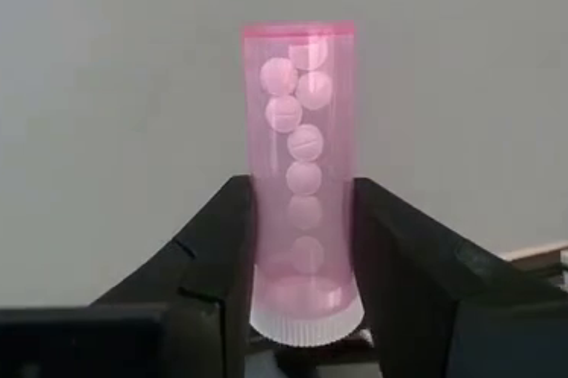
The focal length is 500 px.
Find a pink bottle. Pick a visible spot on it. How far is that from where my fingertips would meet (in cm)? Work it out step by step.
Where the fingertips would meet: pixel (314, 205), depth ≈ 10.9 cm
Pink bottle: pixel (301, 63), depth ≈ 9.3 cm
Ahead = object depth - fingertip depth = 9.3 - 10.9 = -1.6 cm
Right of the fingertips ≈ -0.4 cm
Down from the fingertips ≈ -2.9 cm
Straight-line distance = √(ahead² + right² + down²) = √((-1.6)² + (-0.4)² + (-2.9)²) = 3.3 cm
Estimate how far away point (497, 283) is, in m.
0.063
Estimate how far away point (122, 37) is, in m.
0.200
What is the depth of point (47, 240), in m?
0.234
